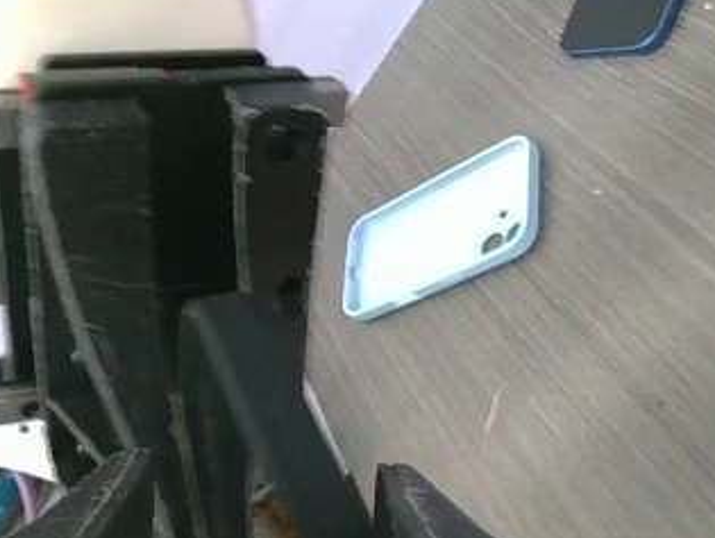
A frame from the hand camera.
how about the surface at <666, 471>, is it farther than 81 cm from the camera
No.
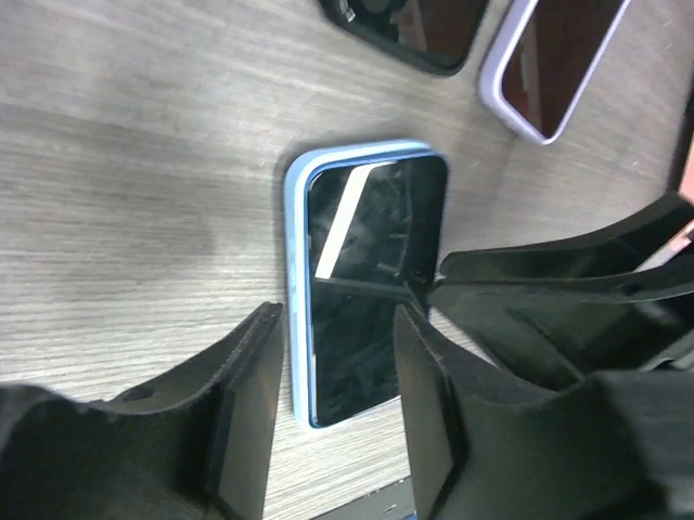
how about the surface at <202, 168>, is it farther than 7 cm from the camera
Yes.
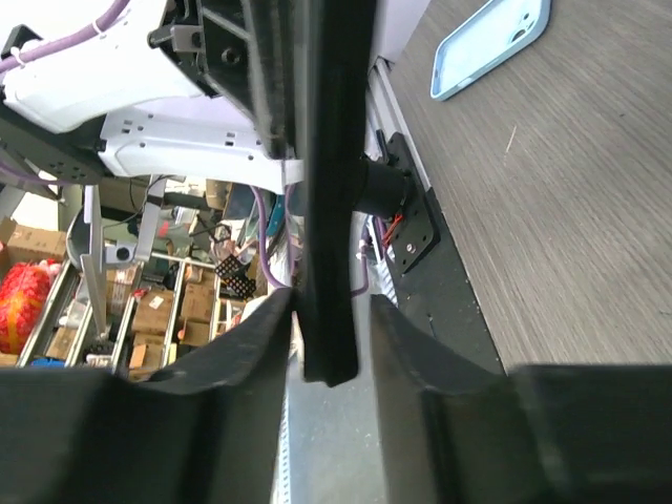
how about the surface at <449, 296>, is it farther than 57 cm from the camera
No.
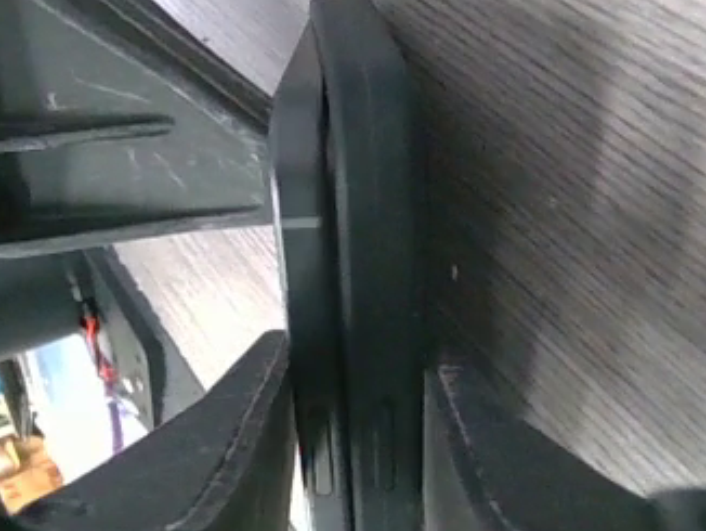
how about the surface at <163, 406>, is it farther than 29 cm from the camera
Yes.
